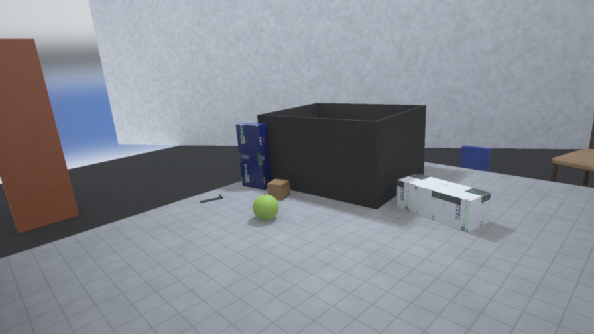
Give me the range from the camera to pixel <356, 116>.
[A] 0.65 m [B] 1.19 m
B
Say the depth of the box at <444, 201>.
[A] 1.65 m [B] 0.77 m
B
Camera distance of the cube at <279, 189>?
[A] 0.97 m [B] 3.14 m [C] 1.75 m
A
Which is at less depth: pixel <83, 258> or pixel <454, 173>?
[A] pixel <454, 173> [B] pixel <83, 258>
B
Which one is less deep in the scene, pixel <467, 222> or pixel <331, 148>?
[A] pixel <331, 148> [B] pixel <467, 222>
B
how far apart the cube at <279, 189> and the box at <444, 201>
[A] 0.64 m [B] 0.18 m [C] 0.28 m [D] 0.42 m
D
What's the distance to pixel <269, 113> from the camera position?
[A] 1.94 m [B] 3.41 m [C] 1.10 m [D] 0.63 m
C
